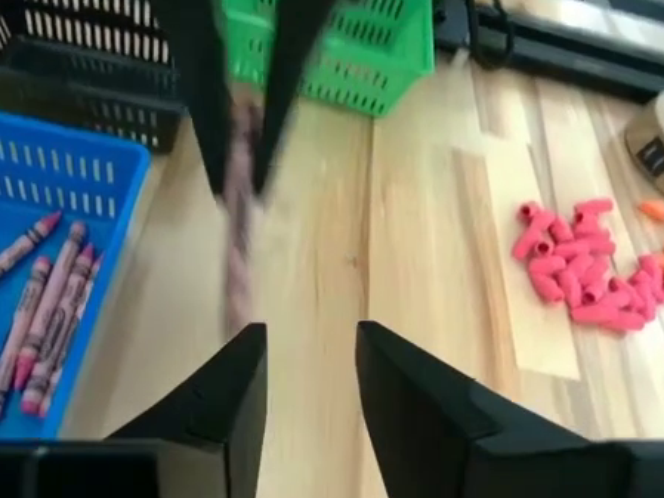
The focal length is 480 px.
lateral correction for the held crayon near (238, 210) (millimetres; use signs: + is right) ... -22
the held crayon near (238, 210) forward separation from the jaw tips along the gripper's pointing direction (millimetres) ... 55
